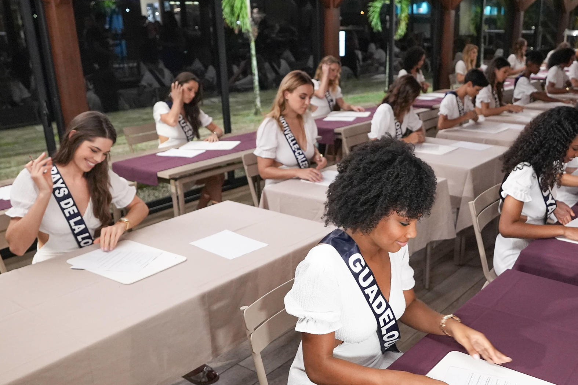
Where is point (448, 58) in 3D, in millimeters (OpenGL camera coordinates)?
(2591, 2155, -8732)

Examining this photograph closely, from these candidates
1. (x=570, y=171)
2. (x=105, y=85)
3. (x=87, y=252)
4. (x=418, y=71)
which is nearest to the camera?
(x=87, y=252)

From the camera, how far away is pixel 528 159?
2458 mm

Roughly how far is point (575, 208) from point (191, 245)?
1.89m

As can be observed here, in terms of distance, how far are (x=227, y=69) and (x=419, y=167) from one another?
458 cm

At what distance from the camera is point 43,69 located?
4.54 m

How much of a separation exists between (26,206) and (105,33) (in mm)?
3146

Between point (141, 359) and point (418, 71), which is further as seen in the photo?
point (418, 71)

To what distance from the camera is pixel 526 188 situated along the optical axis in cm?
237

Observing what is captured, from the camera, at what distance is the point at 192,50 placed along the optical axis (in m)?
5.79

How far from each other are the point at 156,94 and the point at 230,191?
1.23 metres

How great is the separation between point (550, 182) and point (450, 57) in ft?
22.2

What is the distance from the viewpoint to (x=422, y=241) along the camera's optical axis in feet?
11.0

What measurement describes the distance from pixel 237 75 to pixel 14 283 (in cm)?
442

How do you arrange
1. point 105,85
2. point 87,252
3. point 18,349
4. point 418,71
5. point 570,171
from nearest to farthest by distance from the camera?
point 18,349
point 87,252
point 570,171
point 105,85
point 418,71

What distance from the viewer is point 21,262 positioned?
423cm

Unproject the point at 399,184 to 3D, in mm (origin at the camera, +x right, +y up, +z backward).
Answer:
(298, 20, -1449)

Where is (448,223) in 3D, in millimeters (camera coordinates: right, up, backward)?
(1058, -205, -3520)

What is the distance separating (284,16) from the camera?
6.66m

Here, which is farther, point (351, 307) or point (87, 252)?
point (87, 252)

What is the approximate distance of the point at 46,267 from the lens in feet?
7.55

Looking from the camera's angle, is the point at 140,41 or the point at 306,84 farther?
the point at 140,41

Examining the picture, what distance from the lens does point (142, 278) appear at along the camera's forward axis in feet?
7.01
